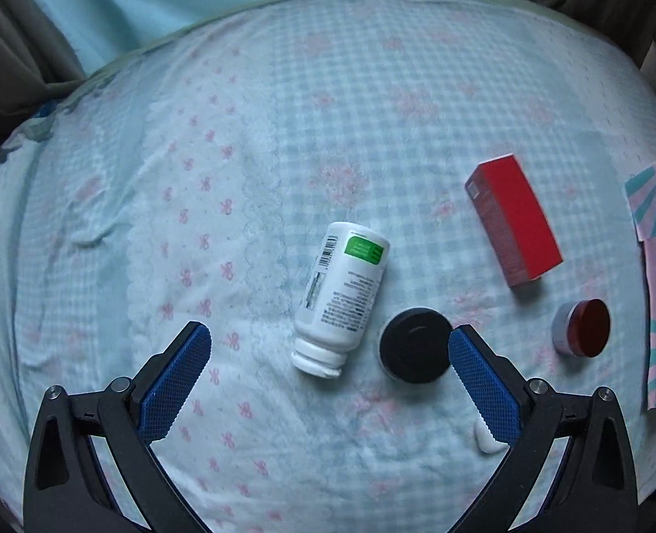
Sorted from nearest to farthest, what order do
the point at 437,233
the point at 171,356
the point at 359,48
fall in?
the point at 171,356, the point at 437,233, the point at 359,48

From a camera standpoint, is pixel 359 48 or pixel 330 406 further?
pixel 359 48

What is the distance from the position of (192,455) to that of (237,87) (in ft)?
1.34

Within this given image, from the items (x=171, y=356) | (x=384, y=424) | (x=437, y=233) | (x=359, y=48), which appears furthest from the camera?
(x=359, y=48)

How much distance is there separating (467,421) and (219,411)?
0.21 meters

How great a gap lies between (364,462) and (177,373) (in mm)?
196

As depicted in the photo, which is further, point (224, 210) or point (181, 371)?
point (224, 210)

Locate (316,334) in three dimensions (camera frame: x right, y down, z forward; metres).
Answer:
(-0.008, 0.045, 0.183)

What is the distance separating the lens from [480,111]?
0.806 feet

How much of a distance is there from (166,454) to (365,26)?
56.7 centimetres

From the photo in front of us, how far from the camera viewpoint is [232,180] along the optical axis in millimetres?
256

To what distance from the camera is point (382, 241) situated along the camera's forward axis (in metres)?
0.19

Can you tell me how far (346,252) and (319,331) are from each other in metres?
0.06

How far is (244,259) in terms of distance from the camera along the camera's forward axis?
0.24 meters

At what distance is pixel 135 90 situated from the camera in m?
0.31

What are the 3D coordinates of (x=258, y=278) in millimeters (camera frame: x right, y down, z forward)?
(-59, 11, 236)

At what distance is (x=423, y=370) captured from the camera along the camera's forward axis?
0.552ft

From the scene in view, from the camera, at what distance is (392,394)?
0.691 ft

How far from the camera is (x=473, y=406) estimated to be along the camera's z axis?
19.9 centimetres

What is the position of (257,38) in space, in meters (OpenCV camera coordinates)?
(-0.102, -0.321, 0.298)

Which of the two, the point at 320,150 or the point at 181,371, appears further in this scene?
the point at 320,150

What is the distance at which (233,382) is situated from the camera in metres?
0.22

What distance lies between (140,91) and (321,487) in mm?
556
